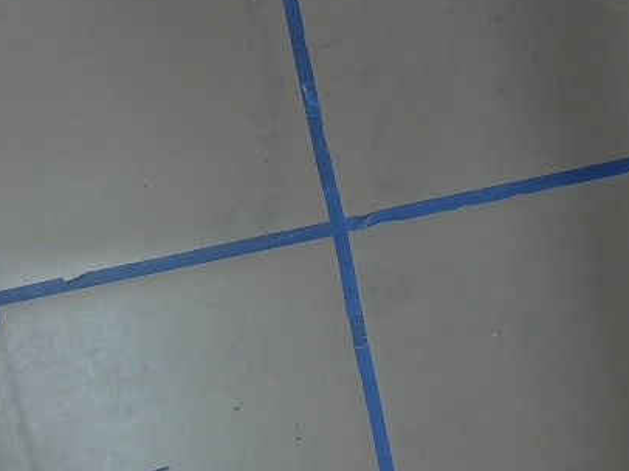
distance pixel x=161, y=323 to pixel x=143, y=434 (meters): 0.08
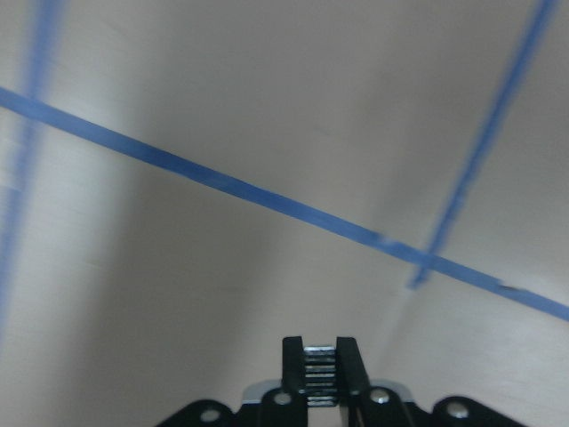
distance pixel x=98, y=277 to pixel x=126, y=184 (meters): 0.06
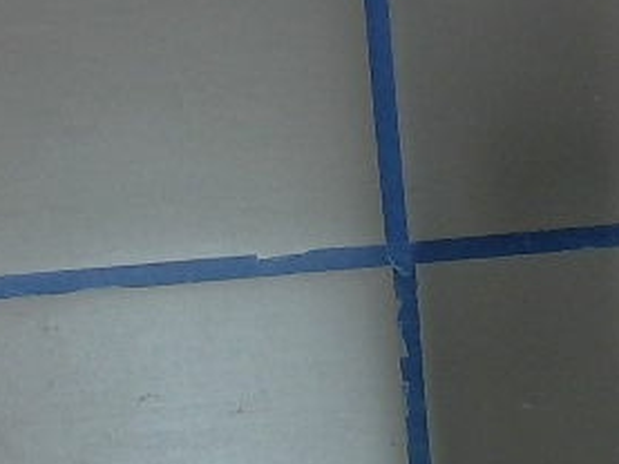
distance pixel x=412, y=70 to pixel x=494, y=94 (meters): 0.04
